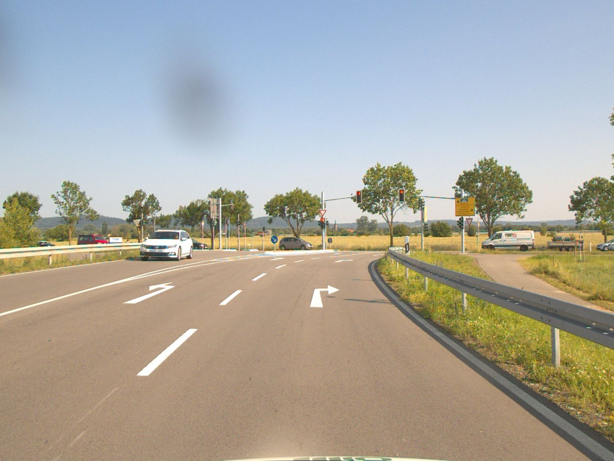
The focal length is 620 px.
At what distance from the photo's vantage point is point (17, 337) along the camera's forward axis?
334 inches

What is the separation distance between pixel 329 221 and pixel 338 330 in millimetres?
57686

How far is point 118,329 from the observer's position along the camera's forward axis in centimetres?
919

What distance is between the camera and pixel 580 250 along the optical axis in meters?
49.9

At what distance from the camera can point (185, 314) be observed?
11019 mm

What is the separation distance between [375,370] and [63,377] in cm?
327

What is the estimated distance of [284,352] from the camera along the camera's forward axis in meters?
7.68

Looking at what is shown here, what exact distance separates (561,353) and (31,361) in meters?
6.21

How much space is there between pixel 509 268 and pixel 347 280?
1145 inches

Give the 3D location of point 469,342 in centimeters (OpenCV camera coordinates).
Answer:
(226, 148, 862)

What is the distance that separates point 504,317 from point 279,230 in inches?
1563

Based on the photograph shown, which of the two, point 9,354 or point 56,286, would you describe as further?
point 56,286

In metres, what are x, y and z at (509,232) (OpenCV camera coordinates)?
(23.37, 0.24, 71.42)

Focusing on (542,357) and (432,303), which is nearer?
(542,357)

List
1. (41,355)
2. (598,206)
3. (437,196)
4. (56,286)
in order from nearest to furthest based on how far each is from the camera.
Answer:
(41,355) → (598,206) → (56,286) → (437,196)

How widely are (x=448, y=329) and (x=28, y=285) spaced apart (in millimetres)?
11518

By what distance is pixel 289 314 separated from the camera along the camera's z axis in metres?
11.0

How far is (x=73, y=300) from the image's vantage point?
12759 mm

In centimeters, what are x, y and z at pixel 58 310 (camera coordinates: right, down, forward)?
(-450, 138, 1125)

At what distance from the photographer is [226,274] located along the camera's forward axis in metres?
20.3

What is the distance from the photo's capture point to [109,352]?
752 centimetres

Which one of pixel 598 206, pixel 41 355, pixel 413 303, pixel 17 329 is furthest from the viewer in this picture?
pixel 413 303

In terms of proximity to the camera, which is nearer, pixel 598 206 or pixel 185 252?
pixel 598 206
